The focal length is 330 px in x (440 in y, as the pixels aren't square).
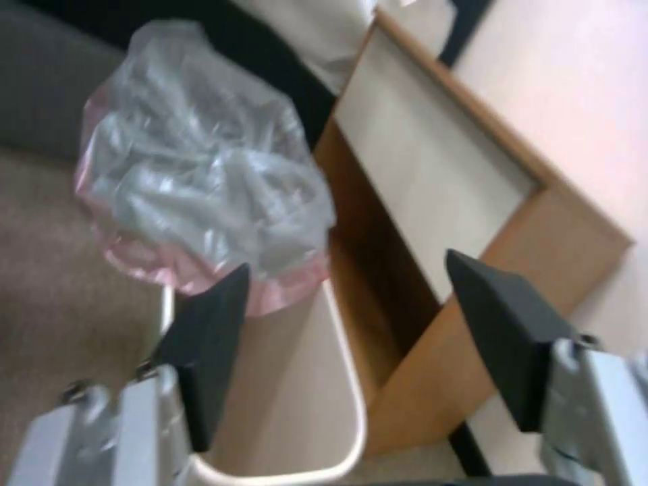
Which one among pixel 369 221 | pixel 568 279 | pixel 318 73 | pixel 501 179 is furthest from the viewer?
pixel 369 221

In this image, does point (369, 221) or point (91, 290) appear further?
point (369, 221)

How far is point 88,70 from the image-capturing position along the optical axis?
1.715 feet

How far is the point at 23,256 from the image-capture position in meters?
0.46

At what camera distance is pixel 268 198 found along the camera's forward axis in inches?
11.79

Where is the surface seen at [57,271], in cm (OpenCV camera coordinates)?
(-39.1, 2.8, 47.3)

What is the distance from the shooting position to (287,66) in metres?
0.62

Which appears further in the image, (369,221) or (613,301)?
(369,221)

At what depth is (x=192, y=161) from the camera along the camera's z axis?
0.28 metres

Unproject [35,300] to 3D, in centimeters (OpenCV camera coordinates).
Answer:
(-39.2, 5.6, 43.7)

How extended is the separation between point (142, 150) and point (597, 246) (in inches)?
22.29

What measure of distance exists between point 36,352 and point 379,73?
0.57 m

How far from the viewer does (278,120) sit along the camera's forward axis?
1.191ft

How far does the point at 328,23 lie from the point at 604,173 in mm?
523

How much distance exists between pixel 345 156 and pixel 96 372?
513mm

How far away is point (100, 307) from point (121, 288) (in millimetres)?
41

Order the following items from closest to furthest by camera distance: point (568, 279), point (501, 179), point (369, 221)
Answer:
point (501, 179) → point (568, 279) → point (369, 221)

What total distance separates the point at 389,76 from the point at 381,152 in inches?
3.70

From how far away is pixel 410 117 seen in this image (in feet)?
1.59

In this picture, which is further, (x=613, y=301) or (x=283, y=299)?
(x=613, y=301)

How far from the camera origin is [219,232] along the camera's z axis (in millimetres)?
261

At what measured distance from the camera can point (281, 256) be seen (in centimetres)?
30.0

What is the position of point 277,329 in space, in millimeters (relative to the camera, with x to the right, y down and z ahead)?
(-53, 69, 363)
